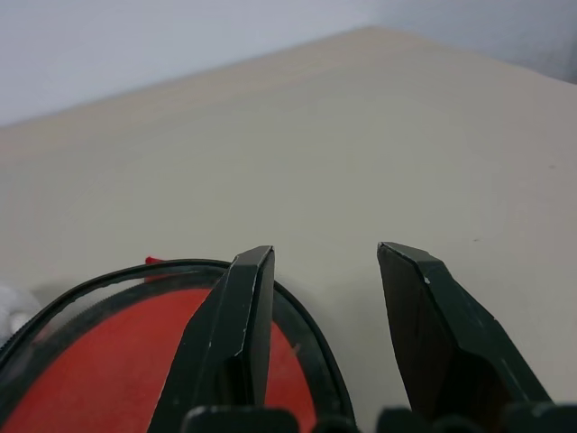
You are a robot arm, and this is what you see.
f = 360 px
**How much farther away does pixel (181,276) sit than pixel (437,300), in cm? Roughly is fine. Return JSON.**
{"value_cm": 11}

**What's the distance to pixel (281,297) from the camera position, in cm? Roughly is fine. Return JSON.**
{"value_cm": 16}

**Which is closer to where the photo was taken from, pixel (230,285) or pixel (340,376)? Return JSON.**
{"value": "pixel (230,285)"}

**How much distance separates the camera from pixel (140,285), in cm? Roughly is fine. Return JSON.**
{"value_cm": 18}

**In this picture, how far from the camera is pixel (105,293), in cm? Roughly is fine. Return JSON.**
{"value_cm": 18}

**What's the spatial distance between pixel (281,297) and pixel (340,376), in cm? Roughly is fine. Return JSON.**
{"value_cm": 4}

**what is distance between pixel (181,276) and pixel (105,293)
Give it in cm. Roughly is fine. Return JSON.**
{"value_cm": 4}

